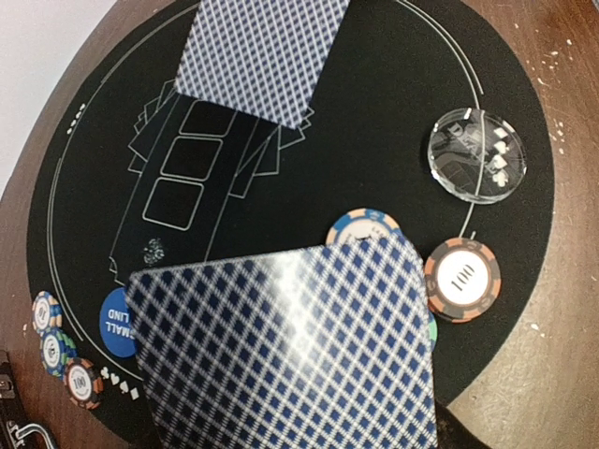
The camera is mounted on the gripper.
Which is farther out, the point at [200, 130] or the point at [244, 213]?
The point at [200, 130].
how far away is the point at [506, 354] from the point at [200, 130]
0.246 metres.
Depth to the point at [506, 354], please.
0.135 metres.
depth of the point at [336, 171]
0.183 metres.
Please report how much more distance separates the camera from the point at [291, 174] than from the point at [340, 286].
0.125 metres.
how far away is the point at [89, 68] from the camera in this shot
0.312 metres.
